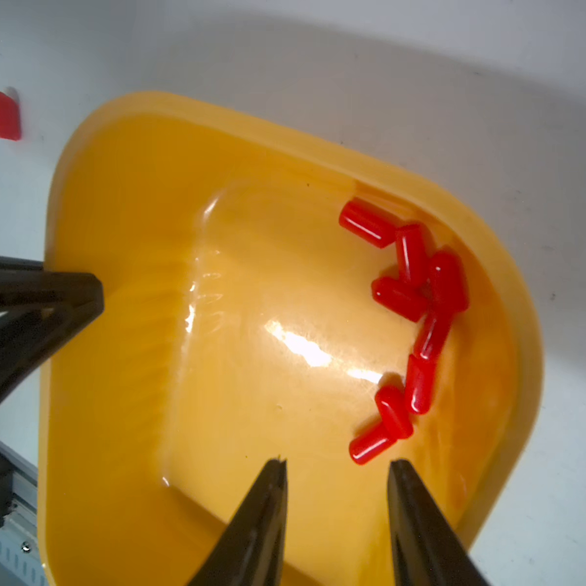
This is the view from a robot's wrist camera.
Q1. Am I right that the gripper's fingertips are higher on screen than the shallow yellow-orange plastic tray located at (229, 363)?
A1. No.

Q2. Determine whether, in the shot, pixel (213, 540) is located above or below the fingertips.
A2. Pixel (213, 540) appears below the fingertips in the shot.

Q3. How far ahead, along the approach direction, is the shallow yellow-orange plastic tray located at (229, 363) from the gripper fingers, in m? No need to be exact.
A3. Around 0.08 m to go.

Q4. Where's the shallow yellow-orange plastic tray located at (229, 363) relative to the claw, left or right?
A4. Looks like left.

